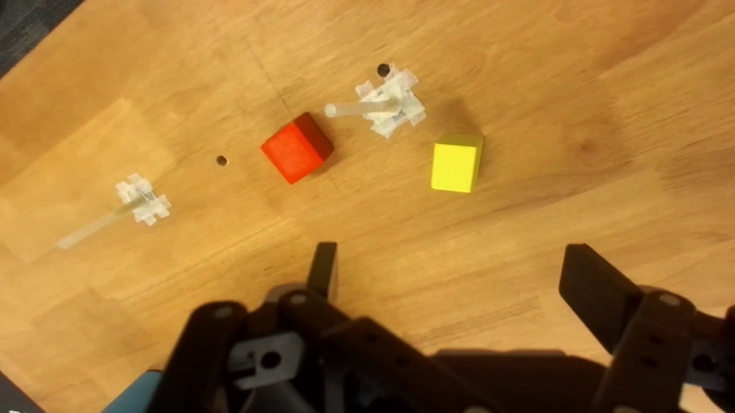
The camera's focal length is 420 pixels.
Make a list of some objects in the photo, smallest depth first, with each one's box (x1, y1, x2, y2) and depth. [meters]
- yellow cube: [431, 134, 483, 193], 0.287 m
- red cube: [261, 113, 334, 184], 0.309 m
- translucent plastic stick: [57, 196, 147, 250], 0.309 m

